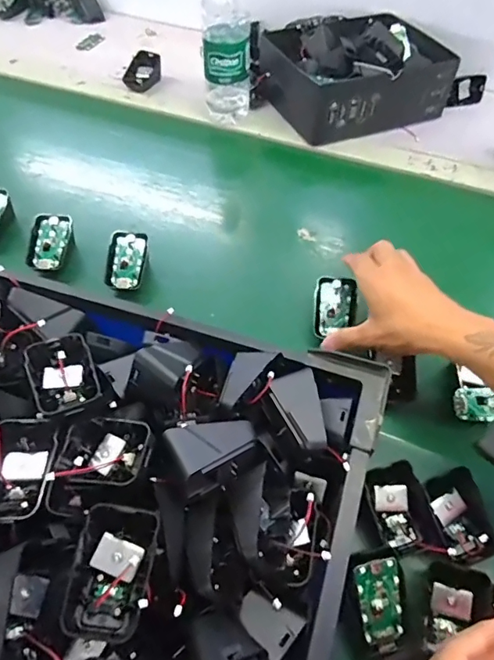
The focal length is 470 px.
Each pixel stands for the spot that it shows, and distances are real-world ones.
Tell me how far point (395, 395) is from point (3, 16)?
1026 millimetres

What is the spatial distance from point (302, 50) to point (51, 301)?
53.5cm

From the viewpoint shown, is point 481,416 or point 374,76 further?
point 374,76

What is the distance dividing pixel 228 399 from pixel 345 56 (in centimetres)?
60.3

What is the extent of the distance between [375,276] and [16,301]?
32.3 centimetres

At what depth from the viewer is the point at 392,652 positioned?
0.335 m

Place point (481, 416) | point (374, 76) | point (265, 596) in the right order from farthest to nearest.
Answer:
point (374, 76), point (481, 416), point (265, 596)

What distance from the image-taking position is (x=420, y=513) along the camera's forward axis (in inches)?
14.80

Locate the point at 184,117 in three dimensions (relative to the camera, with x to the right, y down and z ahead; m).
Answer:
(-0.098, -0.333, 0.731)

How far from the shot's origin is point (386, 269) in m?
0.434

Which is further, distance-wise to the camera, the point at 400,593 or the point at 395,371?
the point at 395,371

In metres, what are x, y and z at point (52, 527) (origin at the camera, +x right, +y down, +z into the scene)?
(-0.121, 0.123, 0.294)

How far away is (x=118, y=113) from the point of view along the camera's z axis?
30.51 inches

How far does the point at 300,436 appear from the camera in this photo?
0.339 meters

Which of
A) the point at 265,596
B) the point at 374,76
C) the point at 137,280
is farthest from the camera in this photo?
the point at 374,76

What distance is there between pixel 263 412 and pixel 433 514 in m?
0.157

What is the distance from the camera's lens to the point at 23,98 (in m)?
0.814

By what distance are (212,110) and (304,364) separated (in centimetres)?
50.1

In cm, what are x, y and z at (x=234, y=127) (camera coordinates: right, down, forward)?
(-1.9, -30.6, 70.5)

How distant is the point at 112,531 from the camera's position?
0.291m

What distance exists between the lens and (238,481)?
0.328 meters

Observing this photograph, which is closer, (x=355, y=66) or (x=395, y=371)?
(x=395, y=371)

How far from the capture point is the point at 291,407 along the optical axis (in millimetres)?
349
